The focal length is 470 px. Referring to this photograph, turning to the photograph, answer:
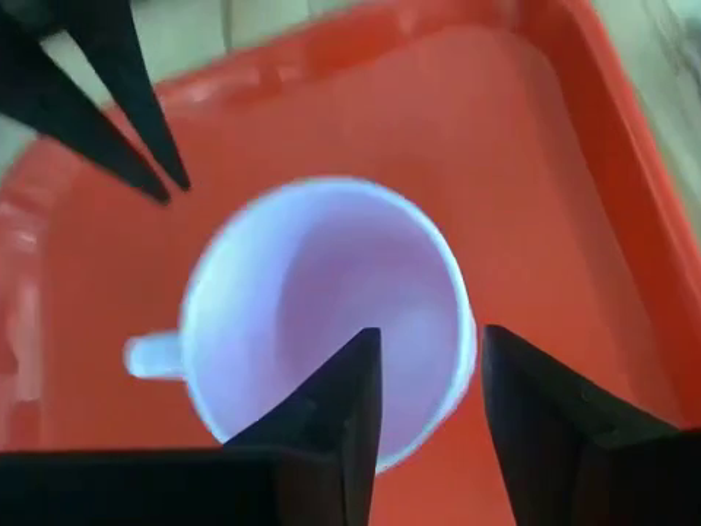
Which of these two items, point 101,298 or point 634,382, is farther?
point 101,298

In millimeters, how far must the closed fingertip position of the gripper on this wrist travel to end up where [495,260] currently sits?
117

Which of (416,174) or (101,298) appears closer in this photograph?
(416,174)

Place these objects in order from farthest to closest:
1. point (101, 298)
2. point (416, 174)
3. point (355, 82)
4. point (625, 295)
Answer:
point (101, 298), point (355, 82), point (416, 174), point (625, 295)

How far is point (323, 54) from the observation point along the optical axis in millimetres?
259

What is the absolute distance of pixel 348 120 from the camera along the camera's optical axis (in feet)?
0.83

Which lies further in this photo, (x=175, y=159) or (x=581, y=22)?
(x=581, y=22)

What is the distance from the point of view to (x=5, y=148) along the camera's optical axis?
332mm

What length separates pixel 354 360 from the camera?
0.280ft

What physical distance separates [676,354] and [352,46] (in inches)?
8.40

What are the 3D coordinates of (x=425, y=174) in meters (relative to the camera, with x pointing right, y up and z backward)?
(0.038, 0.044, -0.233)

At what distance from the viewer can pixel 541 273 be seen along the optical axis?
205 mm

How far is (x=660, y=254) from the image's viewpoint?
180 mm

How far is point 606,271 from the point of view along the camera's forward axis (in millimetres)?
196

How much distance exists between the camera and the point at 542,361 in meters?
0.08

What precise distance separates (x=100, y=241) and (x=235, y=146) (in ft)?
0.33

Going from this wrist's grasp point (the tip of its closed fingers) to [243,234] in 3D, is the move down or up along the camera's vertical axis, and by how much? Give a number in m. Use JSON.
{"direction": "up", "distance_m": 0.028}

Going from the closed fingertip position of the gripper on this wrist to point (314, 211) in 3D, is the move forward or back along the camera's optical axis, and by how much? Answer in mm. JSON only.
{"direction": "forward", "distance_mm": 39}

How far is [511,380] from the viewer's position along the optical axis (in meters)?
0.08

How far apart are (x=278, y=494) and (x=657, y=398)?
0.20 meters

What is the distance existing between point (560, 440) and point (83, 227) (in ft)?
1.00

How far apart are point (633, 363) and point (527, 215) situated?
0.08 meters

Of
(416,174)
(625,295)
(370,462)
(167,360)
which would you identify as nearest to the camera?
(370,462)

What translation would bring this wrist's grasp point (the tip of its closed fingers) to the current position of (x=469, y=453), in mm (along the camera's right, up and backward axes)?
(32, -63, -91)

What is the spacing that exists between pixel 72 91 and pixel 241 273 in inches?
2.78

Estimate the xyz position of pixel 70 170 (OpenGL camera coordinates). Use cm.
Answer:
(-17.2, 5.7, -30.5)

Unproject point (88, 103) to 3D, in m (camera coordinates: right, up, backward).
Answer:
(-0.077, 0.047, -0.145)
